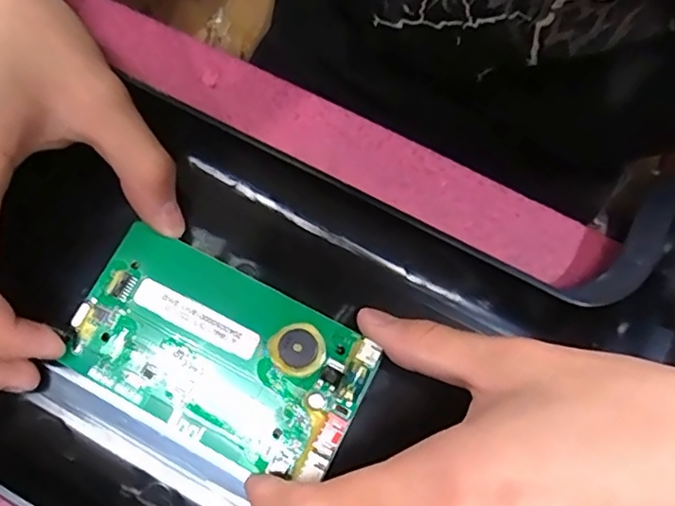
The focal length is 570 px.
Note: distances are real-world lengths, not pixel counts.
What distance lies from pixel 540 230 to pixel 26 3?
206mm

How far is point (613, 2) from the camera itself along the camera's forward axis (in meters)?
0.275

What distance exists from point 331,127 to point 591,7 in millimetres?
144

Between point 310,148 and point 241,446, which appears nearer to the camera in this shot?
point 241,446

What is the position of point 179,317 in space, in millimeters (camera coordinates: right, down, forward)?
(-59, 24, 209)

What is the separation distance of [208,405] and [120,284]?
56 mm

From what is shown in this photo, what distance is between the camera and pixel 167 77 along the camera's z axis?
0.807 ft

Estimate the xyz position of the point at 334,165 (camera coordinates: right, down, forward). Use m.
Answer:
(-0.001, -0.037, 0.243)

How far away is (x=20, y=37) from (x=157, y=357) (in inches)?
4.60

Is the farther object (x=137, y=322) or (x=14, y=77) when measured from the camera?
(x=137, y=322)

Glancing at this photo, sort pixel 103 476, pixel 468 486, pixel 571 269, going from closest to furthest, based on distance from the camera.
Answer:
pixel 468 486 < pixel 103 476 < pixel 571 269

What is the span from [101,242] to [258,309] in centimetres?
8.8

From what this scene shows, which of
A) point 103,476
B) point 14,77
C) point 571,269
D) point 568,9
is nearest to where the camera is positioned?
point 14,77

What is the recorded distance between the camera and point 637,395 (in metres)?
0.155

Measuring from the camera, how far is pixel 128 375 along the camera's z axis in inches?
8.00

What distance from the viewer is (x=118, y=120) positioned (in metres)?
0.196

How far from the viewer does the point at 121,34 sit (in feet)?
0.826

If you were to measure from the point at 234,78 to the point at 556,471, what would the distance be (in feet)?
0.633

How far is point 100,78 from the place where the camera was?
0.195 m

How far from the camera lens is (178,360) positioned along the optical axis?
20.5 centimetres

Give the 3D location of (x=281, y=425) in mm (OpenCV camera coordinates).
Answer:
(-20, 61, 202)

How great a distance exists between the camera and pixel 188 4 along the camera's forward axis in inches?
31.19
